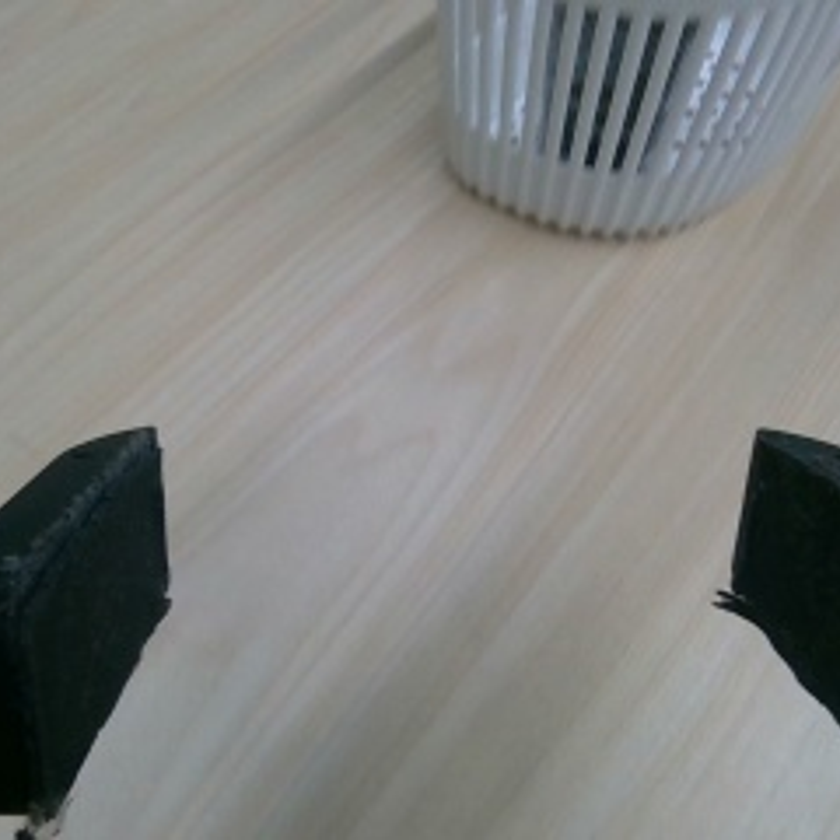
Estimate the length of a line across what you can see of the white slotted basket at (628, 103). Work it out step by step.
Real size ~ 11.2 cm
Edge pixels: (449, 117), (810, 117)
Apparent size = 810 - 449 = 361 px
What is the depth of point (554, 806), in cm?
17.4
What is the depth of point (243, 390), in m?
0.233
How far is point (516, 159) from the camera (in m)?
0.238
